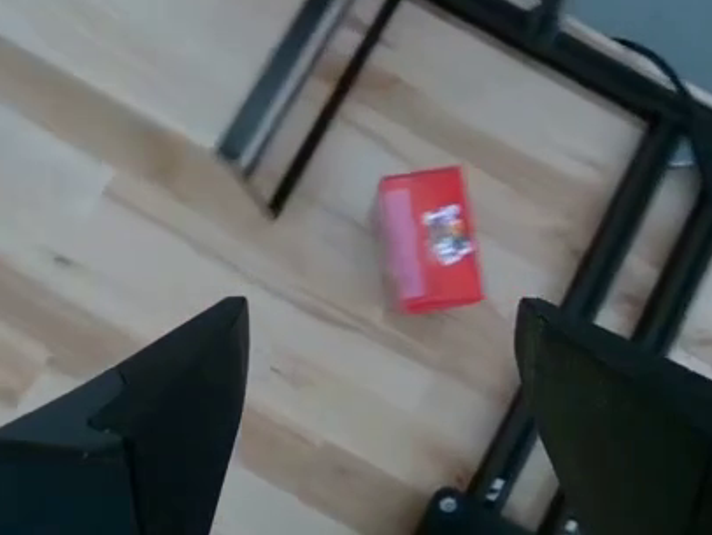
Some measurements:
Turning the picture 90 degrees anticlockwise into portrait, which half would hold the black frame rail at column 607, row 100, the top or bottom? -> top
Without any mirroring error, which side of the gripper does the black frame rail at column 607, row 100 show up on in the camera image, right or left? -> right
